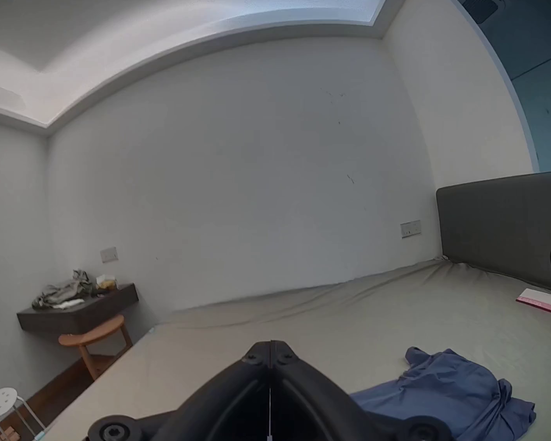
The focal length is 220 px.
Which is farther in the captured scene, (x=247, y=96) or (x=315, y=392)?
(x=247, y=96)

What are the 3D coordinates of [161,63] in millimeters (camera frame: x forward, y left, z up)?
(1297, 855, 1241)

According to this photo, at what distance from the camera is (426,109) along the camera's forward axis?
1237mm

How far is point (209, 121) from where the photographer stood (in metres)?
1.370

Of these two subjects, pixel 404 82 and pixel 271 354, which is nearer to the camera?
pixel 271 354

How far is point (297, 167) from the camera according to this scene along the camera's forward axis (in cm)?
136.8

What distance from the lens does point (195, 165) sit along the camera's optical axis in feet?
4.487

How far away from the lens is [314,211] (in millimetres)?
1365

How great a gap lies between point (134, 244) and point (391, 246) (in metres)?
1.785

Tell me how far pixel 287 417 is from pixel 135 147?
5.821 feet

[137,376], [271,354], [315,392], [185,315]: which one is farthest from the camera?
[185,315]

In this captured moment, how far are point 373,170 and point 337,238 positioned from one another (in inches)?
20.44

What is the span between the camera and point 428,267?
1221 mm

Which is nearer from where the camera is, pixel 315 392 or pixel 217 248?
pixel 315 392

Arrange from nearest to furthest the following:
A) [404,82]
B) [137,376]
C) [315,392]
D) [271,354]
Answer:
[315,392], [271,354], [137,376], [404,82]

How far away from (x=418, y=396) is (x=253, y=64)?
1.939 m

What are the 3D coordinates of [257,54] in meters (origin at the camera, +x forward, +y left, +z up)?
(1.375, 0.121, 1.255)

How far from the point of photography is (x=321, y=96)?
1371 mm

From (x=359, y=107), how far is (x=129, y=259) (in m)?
1.952

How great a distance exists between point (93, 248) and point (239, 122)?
1470mm

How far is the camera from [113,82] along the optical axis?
4.082 ft

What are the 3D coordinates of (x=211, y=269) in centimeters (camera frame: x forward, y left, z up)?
(136.5, 41.5, -31.3)

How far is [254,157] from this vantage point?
1.368m
